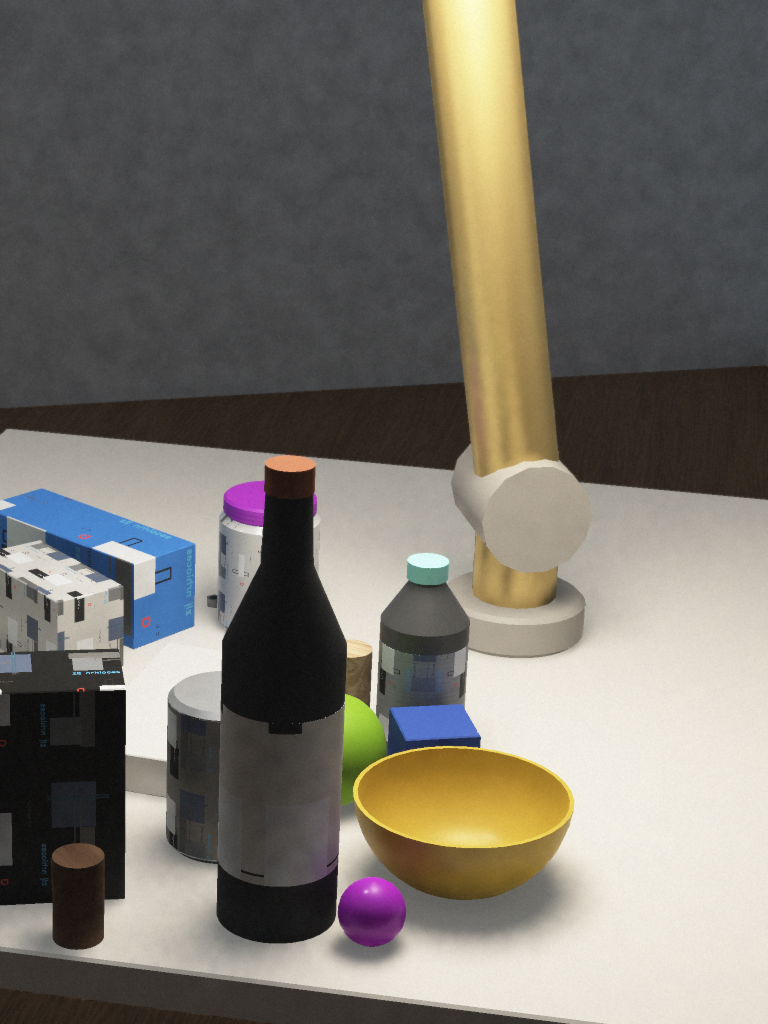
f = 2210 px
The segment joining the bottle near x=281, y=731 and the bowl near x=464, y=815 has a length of 0.23 m.
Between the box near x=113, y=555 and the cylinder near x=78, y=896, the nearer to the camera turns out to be the cylinder.
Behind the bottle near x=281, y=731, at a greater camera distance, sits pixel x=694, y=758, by 0.32 m.
